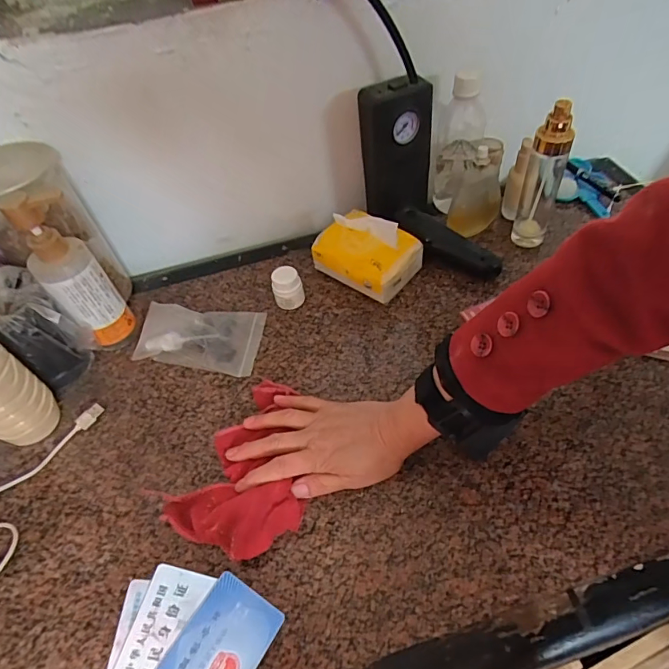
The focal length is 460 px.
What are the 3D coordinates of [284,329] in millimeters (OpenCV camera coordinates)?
(-60, -5, 565)

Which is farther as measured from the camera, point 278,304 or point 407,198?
point 407,198

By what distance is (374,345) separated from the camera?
532mm

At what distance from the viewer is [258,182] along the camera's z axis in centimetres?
64.7

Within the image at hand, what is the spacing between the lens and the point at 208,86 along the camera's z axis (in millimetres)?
545

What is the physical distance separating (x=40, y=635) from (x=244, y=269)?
1.463ft

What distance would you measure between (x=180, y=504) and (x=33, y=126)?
434mm

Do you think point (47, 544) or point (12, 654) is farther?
point (47, 544)

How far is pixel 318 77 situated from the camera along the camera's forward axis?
56.9 centimetres

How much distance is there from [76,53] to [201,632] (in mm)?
540

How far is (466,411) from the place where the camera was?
1.199ft

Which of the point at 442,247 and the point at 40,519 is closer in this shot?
the point at 40,519

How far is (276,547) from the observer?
39.6cm

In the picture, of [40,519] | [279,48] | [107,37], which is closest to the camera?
[40,519]

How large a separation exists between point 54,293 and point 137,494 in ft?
0.755

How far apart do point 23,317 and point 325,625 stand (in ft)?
1.346

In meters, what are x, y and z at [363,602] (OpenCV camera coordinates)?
(0.024, 0.220, 0.358)

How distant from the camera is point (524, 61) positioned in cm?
65.2

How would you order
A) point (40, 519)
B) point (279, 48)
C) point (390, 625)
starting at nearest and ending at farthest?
point (390, 625) < point (40, 519) < point (279, 48)

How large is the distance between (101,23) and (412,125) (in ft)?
1.109

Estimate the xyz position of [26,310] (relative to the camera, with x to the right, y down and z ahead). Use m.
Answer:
(-0.306, -0.021, 0.480)

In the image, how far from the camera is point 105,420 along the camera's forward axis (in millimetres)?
507

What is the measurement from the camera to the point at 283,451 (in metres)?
0.429
